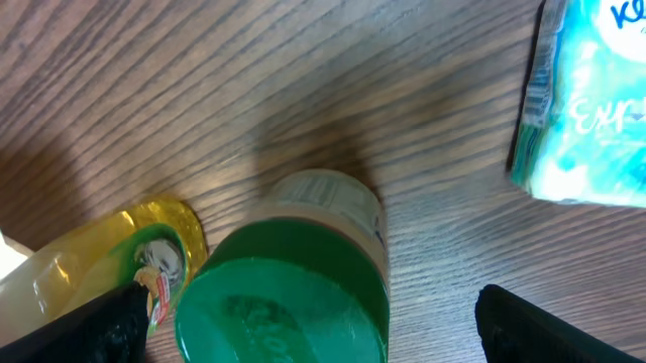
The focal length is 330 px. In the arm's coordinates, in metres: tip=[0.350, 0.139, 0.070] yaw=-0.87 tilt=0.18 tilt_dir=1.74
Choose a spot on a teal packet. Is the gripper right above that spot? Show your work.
Teal packet: pixel (579, 157)
Where the gripper would land: (319, 299)
Error right in the image ≈ 0.086 m
Error up in the image ≈ 0.034 m
Image right, in the arm's axes = (cos(yaw), sin(yaw)) = (cos(-0.87), sin(-0.87)) = (0.645, -0.764)
Image up, in the arm's axes = (-sin(yaw), cos(yaw)) = (0.764, 0.645)
Move = error right × image right + error up × image up = 0.086 × (0.645, -0.764) + 0.034 × (0.764, 0.645) = (0.081, -0.044) m
Target = tip + move = (0.350, 0.139) + (0.081, -0.044) = (0.431, 0.095) m
Distance to move = √(0.081² + (-0.044)²) = 0.092 m
Lined up (within 0.02 m)? 0.092 ≥ 0.02, so no
